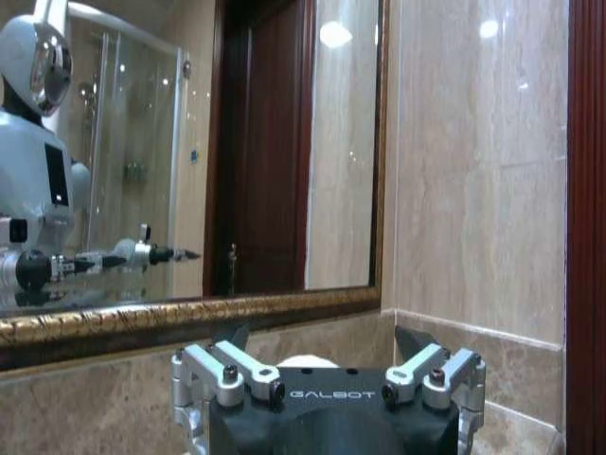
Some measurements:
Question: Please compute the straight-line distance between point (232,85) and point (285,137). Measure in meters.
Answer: 0.52 m.

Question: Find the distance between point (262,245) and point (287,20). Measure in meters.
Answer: 0.81 m.

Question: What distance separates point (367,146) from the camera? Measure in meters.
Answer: 1.00 m.

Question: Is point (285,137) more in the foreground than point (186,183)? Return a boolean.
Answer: True

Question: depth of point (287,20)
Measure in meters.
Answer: 1.45 m.

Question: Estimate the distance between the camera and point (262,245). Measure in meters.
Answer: 1.50 m.

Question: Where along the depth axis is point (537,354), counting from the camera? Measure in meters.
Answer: 0.64 m.

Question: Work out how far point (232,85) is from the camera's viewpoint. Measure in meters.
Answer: 1.71 m.

